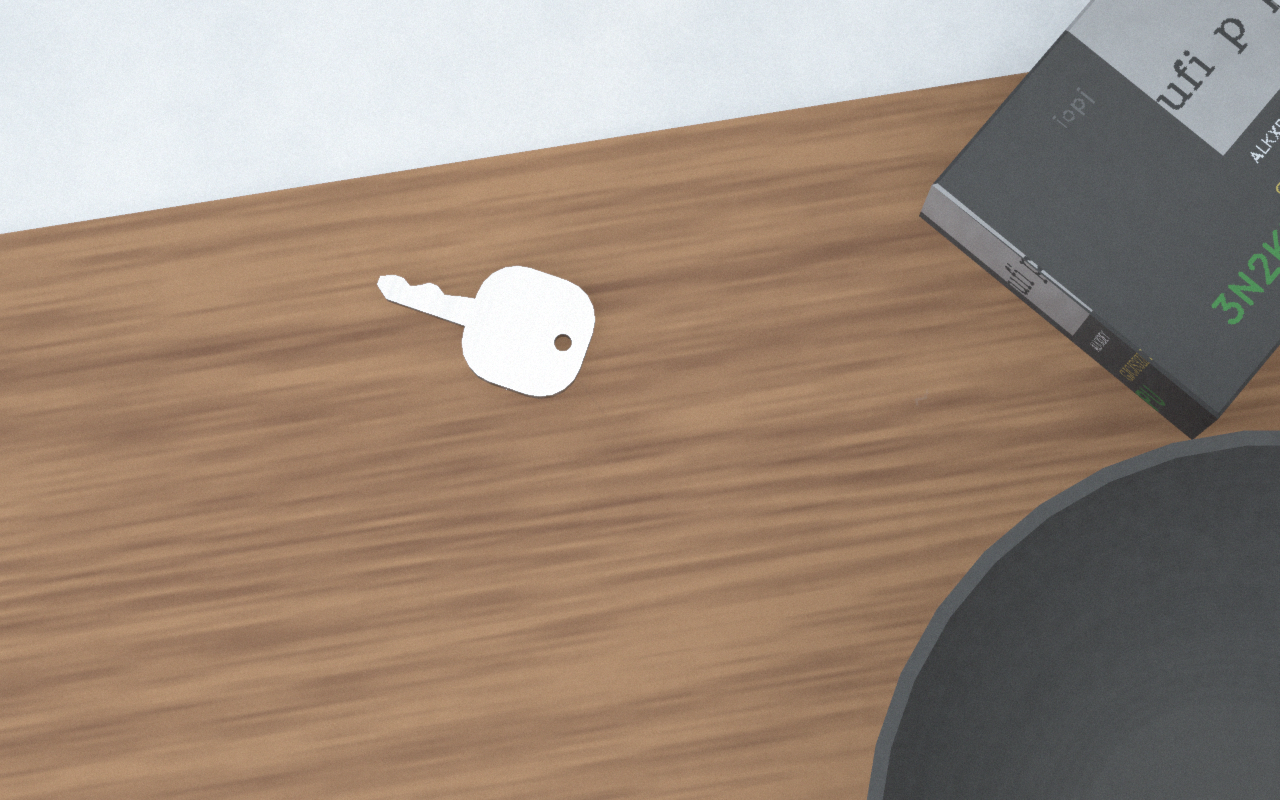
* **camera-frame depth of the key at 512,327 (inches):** 24.2
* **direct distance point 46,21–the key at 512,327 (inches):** 5.0
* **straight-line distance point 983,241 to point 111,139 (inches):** 7.6
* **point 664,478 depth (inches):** 24.2
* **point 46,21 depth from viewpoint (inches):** 24.9
